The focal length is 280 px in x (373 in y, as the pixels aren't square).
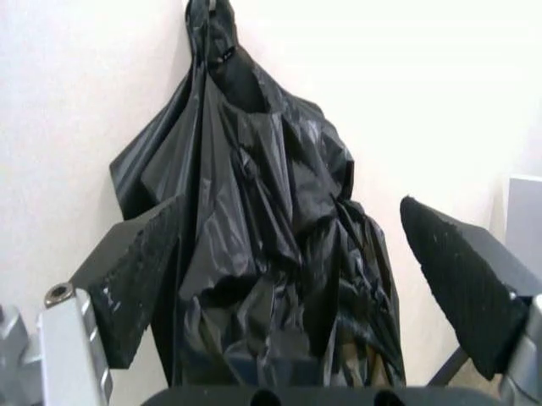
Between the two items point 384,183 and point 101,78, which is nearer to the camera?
point 101,78

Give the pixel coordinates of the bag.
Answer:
(263, 245)

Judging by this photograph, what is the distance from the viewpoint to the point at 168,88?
0.328 m

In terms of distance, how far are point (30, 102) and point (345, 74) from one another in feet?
1.424

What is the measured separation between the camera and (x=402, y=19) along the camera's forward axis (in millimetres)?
538

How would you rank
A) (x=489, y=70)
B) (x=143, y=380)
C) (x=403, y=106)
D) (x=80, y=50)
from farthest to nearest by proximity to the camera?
(x=489, y=70)
(x=403, y=106)
(x=143, y=380)
(x=80, y=50)

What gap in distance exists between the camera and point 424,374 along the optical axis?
2.574ft

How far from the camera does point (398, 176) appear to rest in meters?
0.599

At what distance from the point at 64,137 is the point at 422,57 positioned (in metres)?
0.648

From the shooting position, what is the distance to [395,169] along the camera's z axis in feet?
1.936

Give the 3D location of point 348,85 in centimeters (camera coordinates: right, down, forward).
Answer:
(14.0, -15.6, 48.6)

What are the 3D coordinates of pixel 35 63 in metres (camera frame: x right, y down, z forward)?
(-0.224, -0.101, 0.262)

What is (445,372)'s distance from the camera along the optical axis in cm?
84.8

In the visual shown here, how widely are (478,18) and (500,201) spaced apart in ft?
1.585

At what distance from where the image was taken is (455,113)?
69.2 centimetres

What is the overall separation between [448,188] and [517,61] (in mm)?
428

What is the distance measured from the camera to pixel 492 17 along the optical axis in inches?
28.44

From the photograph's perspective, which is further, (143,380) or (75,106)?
(143,380)
